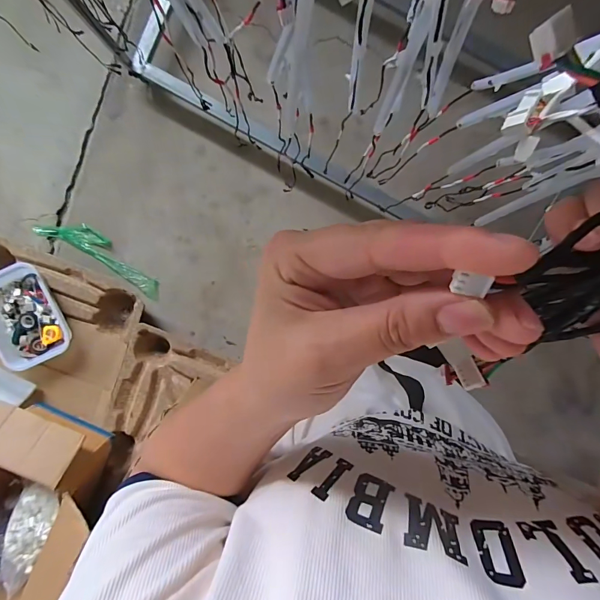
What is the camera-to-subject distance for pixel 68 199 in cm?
131.6

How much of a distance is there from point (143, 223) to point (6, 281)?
19.55 inches

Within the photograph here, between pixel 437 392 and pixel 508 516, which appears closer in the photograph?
pixel 508 516

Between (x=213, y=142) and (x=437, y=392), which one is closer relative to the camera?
(x=437, y=392)

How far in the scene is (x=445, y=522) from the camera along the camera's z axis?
22.0cm

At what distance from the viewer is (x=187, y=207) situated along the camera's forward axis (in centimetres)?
136.0

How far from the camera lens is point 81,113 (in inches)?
49.79

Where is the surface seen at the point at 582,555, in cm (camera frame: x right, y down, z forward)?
(15.5, 14.0, 20.7)

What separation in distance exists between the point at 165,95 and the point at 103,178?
1.228 feet

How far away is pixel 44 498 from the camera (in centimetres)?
105.0

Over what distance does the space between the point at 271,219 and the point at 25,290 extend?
882 mm

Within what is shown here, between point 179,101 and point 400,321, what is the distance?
1.407m

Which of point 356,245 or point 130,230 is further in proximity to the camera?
point 130,230

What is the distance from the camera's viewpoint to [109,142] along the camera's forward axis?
4.242ft

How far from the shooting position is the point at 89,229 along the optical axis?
1332 millimetres

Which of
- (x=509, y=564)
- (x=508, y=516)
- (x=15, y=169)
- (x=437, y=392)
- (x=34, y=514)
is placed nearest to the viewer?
(x=509, y=564)

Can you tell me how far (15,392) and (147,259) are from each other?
2.142 ft

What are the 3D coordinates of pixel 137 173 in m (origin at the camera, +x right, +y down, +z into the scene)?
(-0.606, -0.472, 1.327)

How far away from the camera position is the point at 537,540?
215 mm

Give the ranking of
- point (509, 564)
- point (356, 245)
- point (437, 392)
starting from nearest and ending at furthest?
point (356, 245) → point (509, 564) → point (437, 392)

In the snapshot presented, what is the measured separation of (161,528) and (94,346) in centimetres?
124.8

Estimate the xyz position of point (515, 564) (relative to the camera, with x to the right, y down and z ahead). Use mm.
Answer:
(118, 146, 205)

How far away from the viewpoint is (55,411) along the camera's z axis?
1.209m
